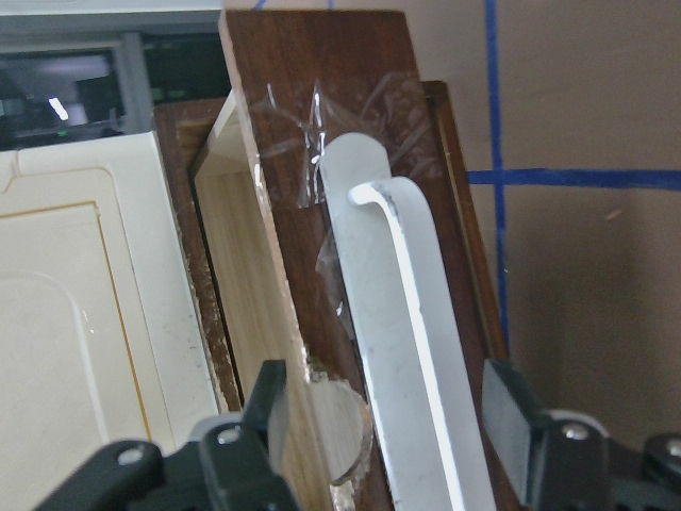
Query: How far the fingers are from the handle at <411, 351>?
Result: roughly 0.5 in
